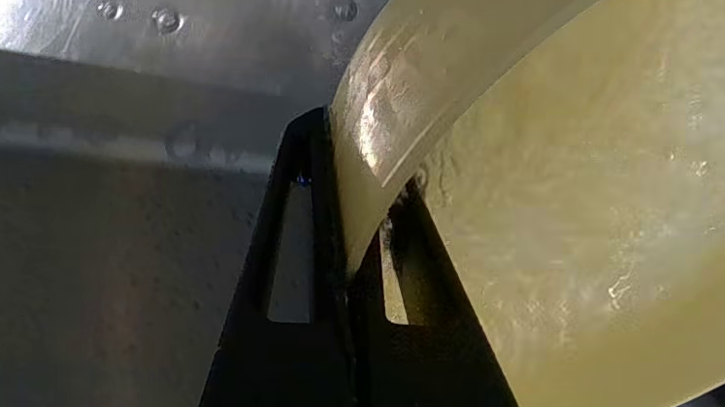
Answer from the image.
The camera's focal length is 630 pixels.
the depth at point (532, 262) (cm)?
17.0
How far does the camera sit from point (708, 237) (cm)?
16.6
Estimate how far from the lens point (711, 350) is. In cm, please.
16.0
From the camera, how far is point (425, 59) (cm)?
9.7
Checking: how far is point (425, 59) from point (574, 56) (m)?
0.069
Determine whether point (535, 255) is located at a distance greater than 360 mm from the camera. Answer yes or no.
no
